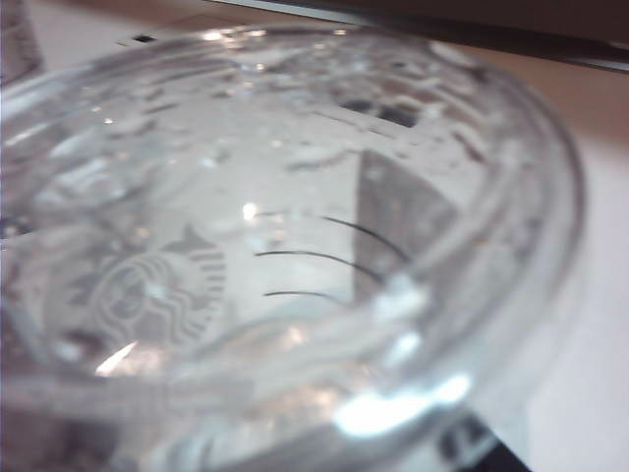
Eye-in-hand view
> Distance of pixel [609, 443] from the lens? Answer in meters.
0.126 m
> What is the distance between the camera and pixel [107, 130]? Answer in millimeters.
325 mm
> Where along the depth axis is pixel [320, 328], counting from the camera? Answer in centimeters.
17.8 cm
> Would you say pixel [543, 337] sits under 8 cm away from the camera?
no
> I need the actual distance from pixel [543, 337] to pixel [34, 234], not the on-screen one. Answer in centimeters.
25.3 cm
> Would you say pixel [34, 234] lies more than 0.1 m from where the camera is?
yes
